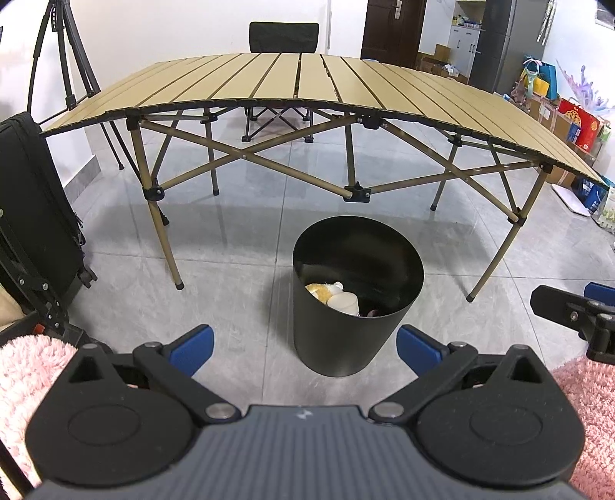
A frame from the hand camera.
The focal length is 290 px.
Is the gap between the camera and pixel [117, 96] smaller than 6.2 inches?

No.

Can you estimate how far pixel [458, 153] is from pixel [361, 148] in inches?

Roughly 24.8 inches.

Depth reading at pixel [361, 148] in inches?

Roughly 51.2 inches.

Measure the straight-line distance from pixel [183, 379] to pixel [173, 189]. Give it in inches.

Roughly 42.2 inches.

